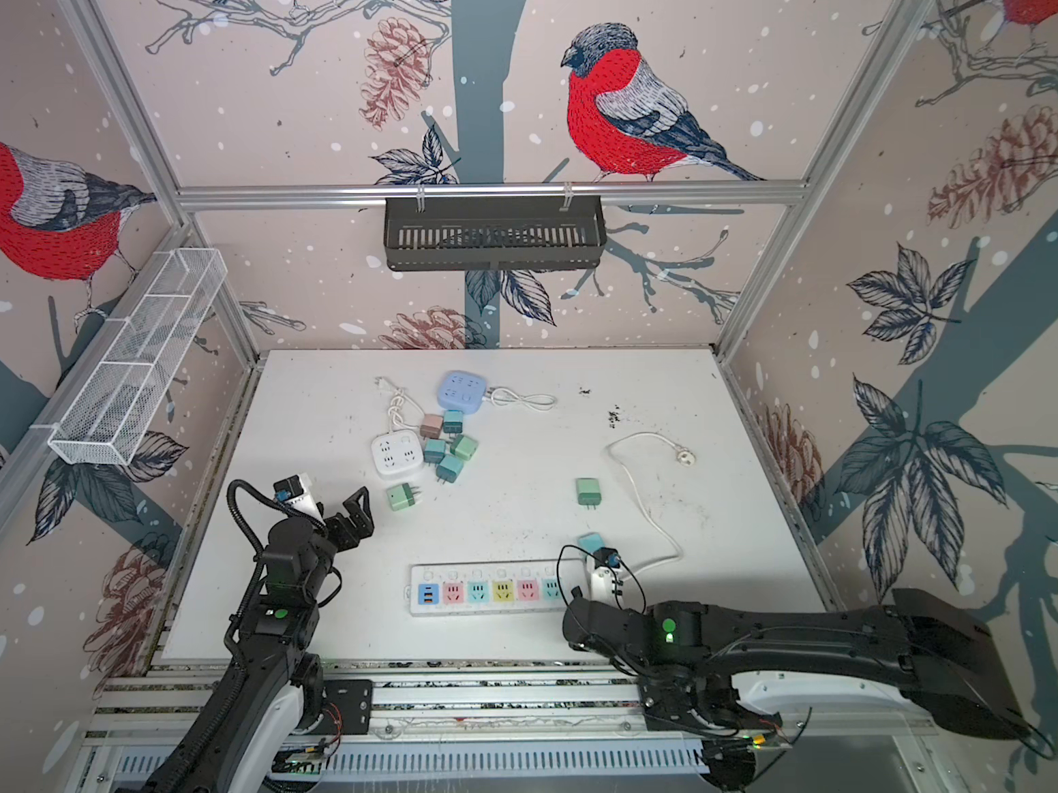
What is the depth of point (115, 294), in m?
0.823
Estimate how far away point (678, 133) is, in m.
0.890
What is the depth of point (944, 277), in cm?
66.0
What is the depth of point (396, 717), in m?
0.743
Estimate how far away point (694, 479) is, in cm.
100.4
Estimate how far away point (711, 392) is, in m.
1.162
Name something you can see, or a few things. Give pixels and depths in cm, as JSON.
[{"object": "white wire mesh shelf", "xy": [108, 418], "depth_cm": 71.9}, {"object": "pink plug adapter", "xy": [432, 422], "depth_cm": 107.9}]
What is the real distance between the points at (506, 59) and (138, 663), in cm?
118.0
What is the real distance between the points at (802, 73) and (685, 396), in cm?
63.1
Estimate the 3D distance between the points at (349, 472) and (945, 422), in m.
0.961
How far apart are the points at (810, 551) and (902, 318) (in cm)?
47.5
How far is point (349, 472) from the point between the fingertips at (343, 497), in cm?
17.1
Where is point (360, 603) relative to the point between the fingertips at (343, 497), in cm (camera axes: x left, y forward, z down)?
-3.0, -0.3, 18.1
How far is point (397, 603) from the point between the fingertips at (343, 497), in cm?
20.2
